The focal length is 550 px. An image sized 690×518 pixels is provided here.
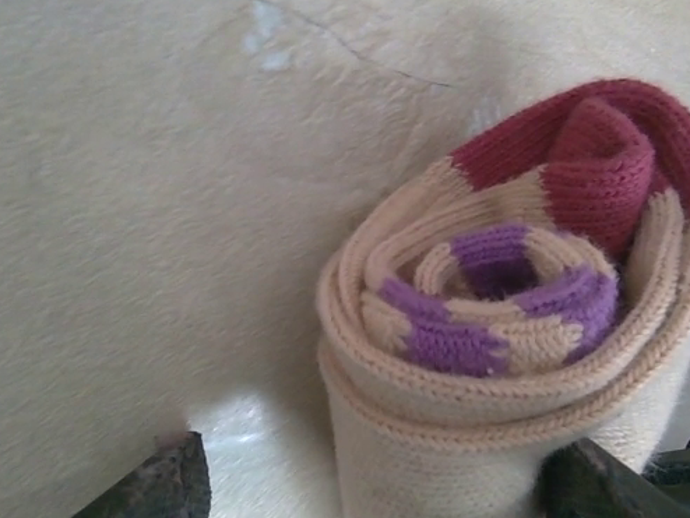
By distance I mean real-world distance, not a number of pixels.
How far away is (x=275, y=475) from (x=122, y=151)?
68mm

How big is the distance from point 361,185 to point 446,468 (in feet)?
0.177

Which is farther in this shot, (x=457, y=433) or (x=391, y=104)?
(x=391, y=104)

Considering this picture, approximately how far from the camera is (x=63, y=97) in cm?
7.8

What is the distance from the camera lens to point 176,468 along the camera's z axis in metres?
0.081

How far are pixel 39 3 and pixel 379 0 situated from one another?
0.055 meters

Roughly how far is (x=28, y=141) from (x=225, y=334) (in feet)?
0.140

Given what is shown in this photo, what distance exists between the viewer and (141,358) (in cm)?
9.1

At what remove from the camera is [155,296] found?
0.296ft

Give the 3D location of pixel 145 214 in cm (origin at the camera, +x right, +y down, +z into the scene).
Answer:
(-3.1, -0.7, 8.7)

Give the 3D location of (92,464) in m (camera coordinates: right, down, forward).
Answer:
(-0.042, 0.034, 0.090)

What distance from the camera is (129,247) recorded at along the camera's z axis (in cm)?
8.7

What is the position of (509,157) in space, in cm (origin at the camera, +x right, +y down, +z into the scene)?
(2.9, -1.8, 9.5)

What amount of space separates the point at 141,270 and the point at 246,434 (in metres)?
0.038

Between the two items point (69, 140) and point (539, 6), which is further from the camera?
point (539, 6)

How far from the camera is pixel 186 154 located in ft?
0.289

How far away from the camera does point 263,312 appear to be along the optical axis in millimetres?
100

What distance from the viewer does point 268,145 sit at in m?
0.095

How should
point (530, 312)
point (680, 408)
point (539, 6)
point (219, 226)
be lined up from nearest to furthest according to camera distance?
point (530, 312), point (219, 226), point (539, 6), point (680, 408)

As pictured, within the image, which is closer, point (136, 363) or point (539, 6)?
point (136, 363)

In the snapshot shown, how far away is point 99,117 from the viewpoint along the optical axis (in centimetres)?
8.1

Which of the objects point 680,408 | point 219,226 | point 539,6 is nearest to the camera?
point 219,226
